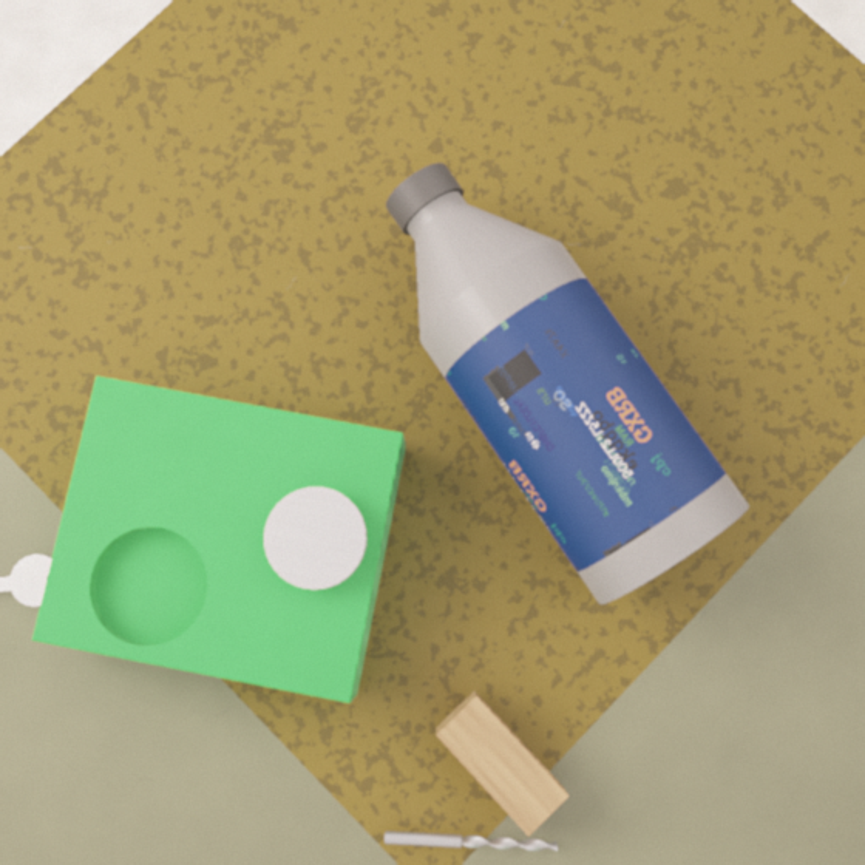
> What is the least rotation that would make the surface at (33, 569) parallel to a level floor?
About 0 deg.
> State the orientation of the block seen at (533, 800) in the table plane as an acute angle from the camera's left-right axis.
About 47 deg.
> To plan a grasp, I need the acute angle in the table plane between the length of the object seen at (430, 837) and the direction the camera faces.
About 86 deg.
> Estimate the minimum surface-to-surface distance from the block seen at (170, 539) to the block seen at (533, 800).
About 0.04 m.
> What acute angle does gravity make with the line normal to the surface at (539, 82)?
About 0 deg.
